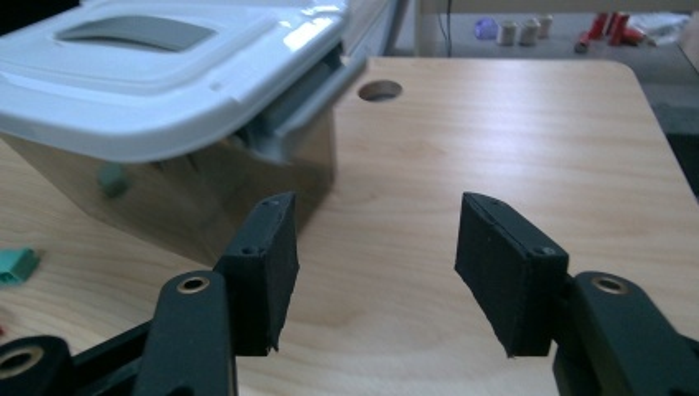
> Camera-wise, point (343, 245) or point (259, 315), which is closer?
point (259, 315)
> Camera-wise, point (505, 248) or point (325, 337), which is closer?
point (505, 248)
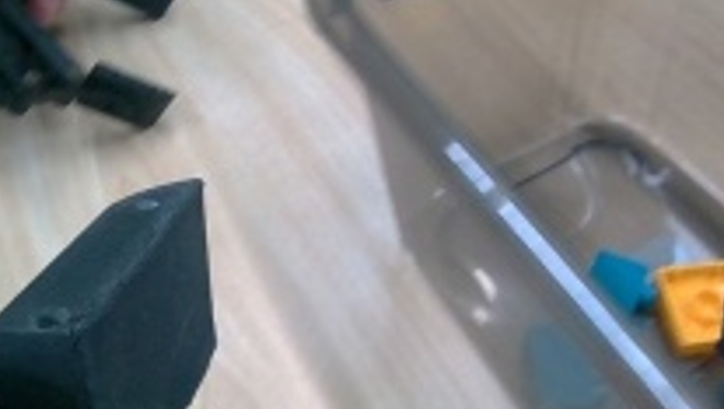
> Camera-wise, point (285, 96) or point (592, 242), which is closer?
point (592, 242)
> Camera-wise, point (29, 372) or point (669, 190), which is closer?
point (29, 372)
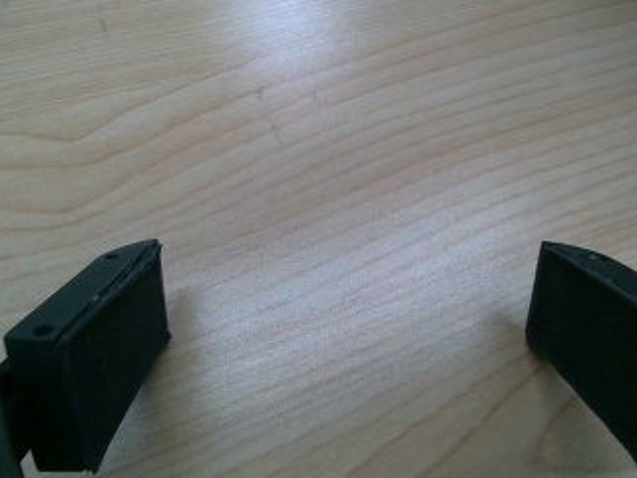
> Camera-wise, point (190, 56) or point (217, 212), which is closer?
point (217, 212)
